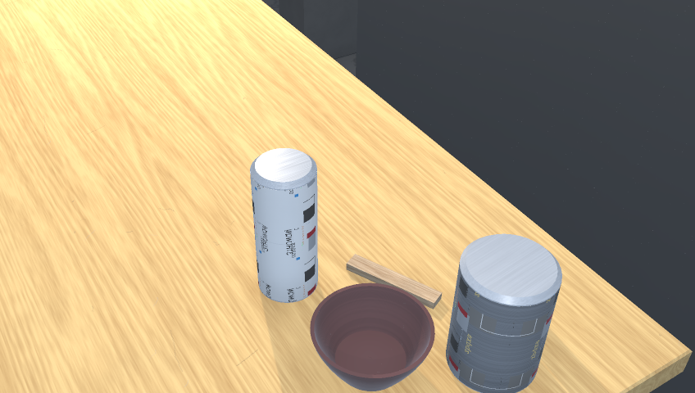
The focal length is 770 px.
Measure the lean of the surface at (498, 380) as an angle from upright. ~0°
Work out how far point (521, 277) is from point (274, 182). ~19.7 centimeters
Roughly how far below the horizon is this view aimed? ~39°
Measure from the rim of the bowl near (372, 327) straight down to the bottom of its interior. ~3.6 centimeters
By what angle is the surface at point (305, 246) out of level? ~90°
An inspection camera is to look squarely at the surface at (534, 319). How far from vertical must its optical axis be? ~90°
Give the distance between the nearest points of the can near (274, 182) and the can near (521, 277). ~12.6 centimeters
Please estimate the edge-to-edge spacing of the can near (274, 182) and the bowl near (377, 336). ~3.9 centimeters
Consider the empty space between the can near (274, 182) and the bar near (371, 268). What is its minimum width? ~2.9 centimeters
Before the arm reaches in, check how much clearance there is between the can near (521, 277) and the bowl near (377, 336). ~1.3 centimeters
